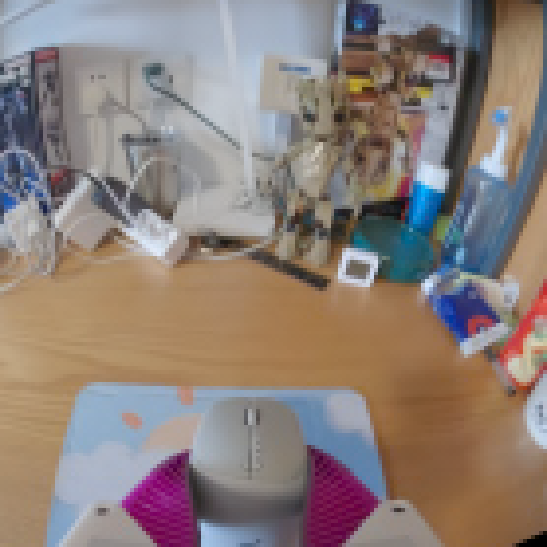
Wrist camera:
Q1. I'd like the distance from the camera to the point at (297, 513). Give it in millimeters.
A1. 108 millimeters or so.

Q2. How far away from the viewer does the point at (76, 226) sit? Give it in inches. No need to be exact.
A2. That's 15 inches.

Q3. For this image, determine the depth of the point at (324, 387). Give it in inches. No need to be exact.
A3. I'd estimate 12 inches.

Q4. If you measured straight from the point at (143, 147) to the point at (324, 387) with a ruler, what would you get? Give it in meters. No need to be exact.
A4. About 0.37 meters, straight-line.

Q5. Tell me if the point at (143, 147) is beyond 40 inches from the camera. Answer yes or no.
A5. no

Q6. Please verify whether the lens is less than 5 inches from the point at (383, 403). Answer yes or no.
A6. no

